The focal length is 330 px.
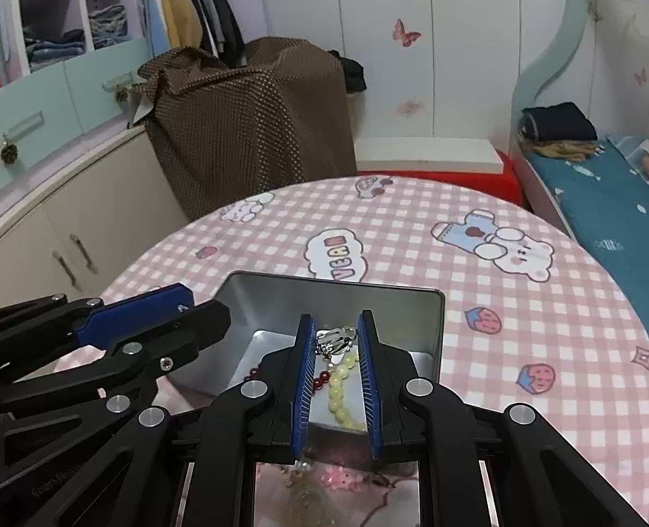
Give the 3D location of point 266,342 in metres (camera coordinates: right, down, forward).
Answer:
(-0.046, 0.063, 0.256)

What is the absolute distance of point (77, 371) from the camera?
2.91 inches

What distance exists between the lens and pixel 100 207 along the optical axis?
743 mm

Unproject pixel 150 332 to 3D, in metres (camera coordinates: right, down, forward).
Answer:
(-0.062, 0.025, 0.106)

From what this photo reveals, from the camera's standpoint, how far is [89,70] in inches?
26.47

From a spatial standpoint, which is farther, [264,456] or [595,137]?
[595,137]

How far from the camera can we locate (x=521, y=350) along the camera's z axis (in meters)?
0.215

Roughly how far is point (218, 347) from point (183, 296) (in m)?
0.078

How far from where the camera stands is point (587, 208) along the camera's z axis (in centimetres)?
78.3

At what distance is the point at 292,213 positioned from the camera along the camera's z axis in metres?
0.415

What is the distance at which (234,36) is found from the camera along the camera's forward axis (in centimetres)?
114.8

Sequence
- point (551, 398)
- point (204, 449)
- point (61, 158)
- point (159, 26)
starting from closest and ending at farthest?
point (204, 449), point (551, 398), point (61, 158), point (159, 26)

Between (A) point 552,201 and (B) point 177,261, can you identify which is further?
(A) point 552,201

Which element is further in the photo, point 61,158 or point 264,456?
point 61,158

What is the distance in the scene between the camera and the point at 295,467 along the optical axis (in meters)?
0.179

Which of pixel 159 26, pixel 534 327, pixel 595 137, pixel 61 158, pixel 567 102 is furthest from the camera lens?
pixel 567 102

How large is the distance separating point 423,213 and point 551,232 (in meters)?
0.155

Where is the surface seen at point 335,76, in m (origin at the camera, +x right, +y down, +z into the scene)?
(0.033, -0.628, 0.995)

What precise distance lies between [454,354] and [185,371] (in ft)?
0.606

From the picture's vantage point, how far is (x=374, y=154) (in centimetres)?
137.2

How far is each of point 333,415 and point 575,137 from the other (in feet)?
4.615

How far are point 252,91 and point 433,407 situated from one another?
838mm

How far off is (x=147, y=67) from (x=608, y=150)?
193.8 centimetres
